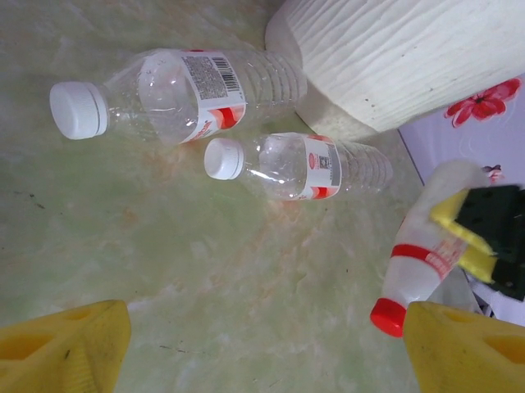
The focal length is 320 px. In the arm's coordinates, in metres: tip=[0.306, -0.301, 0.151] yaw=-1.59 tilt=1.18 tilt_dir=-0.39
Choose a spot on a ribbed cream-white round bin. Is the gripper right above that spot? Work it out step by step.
Ribbed cream-white round bin: pixel (385, 61)
Going straight down, the gripper lands at: (112, 336)
Offset right in the image ≈ 0.152 m
Offset up in the image ≈ 0.247 m
Image right, in the arm's axes = (cos(yaw), sin(yaw)) = (cos(-1.59), sin(-1.59)) = (-0.019, -1.000)
Image up, in the arm's axes = (-sin(yaw), cos(yaw)) = (1.000, -0.019)
Move = offset right × image right + offset up × image up = 0.152 × (-0.019, -1.000) + 0.247 × (1.000, -0.019) = (0.244, -0.157) m
Target = tip + move = (0.306, -0.301) + (0.244, -0.157) = (0.550, -0.458) m
Distance to move = √(0.244² + (-0.157)²) = 0.290 m
Lined up (within 0.02 m)? 0.290 ≥ 0.02, so no
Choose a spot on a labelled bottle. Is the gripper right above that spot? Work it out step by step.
Labelled bottle: pixel (177, 96)
Going straight down, the gripper lands at: (112, 336)
Offset right in the image ≈ -0.013 m (as if seen from straight overhead; perspective puts the point's pixel right of the landing spot)
Offset up in the image ≈ 0.138 m
Image right, in the arm's axes = (cos(yaw), sin(yaw)) = (cos(-1.59), sin(-1.59)) = (-0.019, -1.000)
Image up, in the arm's axes = (-sin(yaw), cos(yaw)) = (1.000, -0.019)
Move = offset right × image right + offset up × image up = -0.013 × (-0.019, -1.000) + 0.138 × (1.000, -0.019) = (0.138, 0.010) m
Target = tip + move = (0.306, -0.301) + (0.138, 0.010) = (0.444, -0.291) m
Distance to move = √(0.138² + 0.010²) = 0.138 m
Lined up (within 0.02 m)? 0.138 ≥ 0.02, so no
